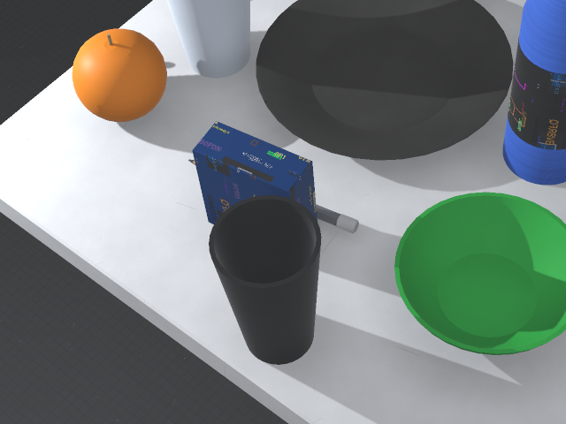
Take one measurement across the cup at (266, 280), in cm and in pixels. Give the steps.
Physical size ~ 5.8 cm
Endpoints: (220, 280), (317, 280)
Apparent size = 317 - 220 = 97 px
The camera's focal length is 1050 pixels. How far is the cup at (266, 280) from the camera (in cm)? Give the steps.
Distance = focal length * physical size / apparent size = 1050 * 5.8 / 97 = 62.8 cm
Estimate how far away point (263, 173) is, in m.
0.678
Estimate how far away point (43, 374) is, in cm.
139.9
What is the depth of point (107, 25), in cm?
179.0
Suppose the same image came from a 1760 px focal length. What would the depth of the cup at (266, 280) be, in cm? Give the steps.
Distance = focal length * physical size / apparent size = 1760 * 5.8 / 97 = 105.2 cm
